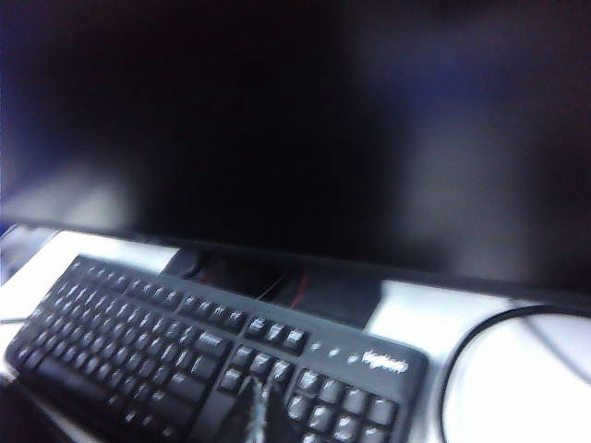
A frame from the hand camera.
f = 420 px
How much distance separates the camera from the surface at column 322, row 211?
209 mm.
distance camera the surface at column 448, row 150
151 mm.
Tell me if the surface at column 341, row 71 is farther away than the surface at column 8, row 414. Yes or no?
No.
What's the camera's distance to the surface at column 524, row 56?
117 mm.
Which of the surface at column 249, row 20 and the surface at column 178, row 281 is at the front, depth-wise?
The surface at column 249, row 20.
Estimate the real-world distance between the surface at column 524, row 56 and the surface at column 341, row 71.
56 mm.
